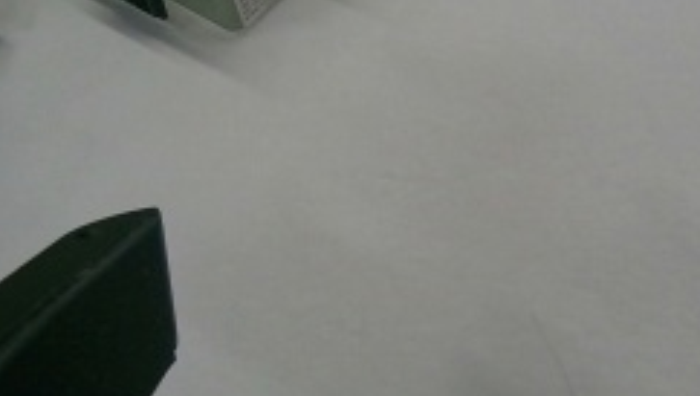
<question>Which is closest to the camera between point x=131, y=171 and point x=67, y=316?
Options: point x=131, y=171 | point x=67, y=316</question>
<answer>point x=67, y=316</answer>
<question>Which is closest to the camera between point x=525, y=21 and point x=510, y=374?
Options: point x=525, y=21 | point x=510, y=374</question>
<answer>point x=510, y=374</answer>
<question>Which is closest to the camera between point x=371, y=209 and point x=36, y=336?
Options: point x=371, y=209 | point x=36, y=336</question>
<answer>point x=36, y=336</answer>
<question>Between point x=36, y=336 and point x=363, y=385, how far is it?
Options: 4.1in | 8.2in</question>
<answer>4.1in</answer>
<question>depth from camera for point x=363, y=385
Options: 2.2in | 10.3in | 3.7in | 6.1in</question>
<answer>6.1in</answer>
